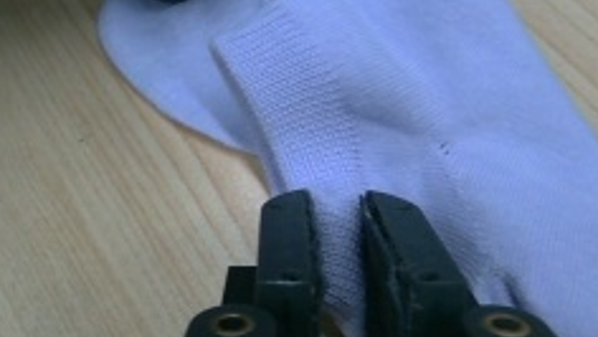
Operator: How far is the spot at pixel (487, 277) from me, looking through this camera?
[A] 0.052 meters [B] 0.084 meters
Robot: [B] 0.084 meters
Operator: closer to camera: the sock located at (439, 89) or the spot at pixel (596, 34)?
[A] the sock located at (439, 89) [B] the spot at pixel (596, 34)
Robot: [A] the sock located at (439, 89)
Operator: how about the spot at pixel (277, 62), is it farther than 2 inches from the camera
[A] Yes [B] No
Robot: [A] Yes
